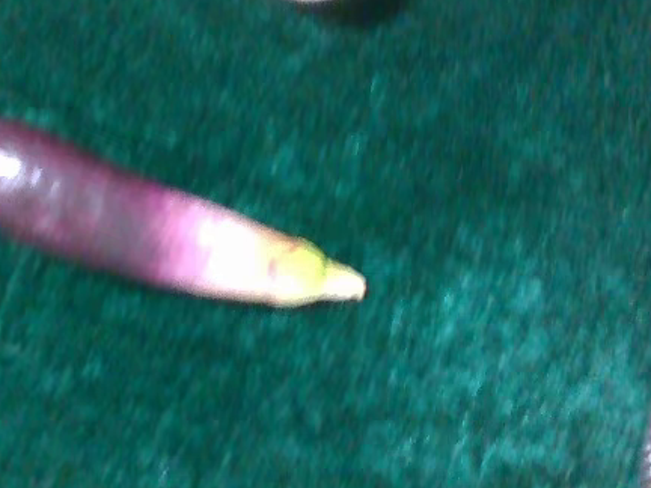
### I'm wondering how far the point at (365,344) is from the point at (363,38). (Unit: cm)
It comes to 13.3 cm.

### camera to the point at (181,311) distance pls
(Unit: cm)
Depth: 38.4 cm.

### If you measured from the camera, how much farther would the point at (378,134) be than the point at (100,210) (cm)?
Around 6.2 cm deeper.

